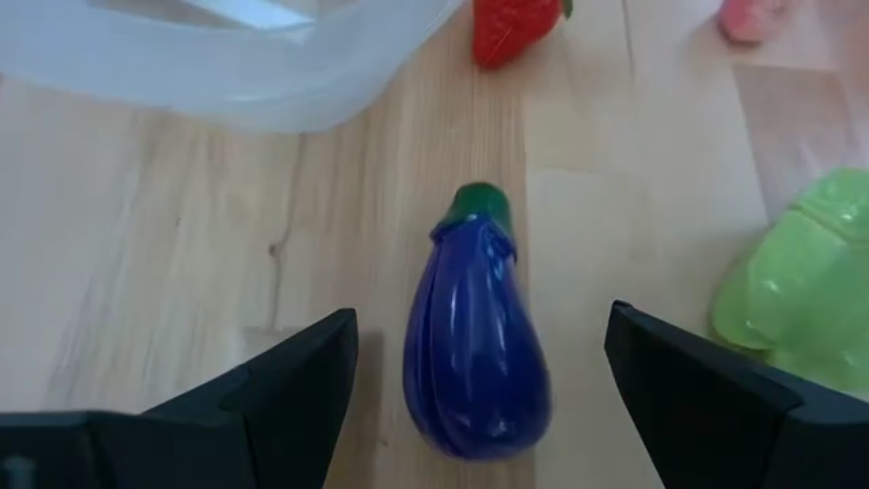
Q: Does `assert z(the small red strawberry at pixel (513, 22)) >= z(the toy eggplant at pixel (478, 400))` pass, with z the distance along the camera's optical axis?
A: Yes.
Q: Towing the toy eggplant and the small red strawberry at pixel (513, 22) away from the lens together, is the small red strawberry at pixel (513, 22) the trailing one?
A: No.
